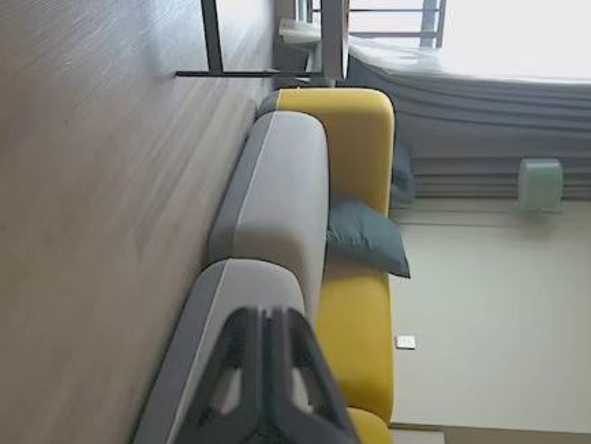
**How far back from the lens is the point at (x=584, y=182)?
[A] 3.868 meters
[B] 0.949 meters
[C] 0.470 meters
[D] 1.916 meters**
A

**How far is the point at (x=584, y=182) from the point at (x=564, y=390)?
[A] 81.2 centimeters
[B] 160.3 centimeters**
B

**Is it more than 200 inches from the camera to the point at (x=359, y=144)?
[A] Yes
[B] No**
B

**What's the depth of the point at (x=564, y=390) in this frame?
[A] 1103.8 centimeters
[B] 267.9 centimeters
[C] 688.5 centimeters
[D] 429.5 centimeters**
B

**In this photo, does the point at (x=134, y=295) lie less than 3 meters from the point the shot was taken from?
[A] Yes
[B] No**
A

